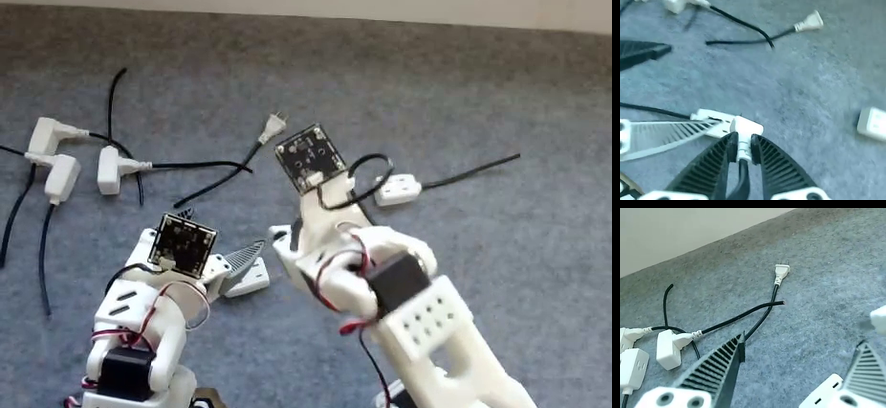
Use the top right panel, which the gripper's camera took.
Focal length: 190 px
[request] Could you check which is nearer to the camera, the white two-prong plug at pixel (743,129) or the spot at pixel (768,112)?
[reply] the white two-prong plug at pixel (743,129)
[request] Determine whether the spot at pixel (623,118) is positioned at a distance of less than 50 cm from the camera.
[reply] yep
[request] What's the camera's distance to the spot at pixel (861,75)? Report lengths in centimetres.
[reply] 25.4 cm
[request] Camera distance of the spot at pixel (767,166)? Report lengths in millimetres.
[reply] 96 mm
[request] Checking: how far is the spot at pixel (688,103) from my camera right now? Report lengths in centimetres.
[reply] 24.7 cm
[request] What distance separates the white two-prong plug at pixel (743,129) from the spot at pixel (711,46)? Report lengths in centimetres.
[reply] 17.0 cm
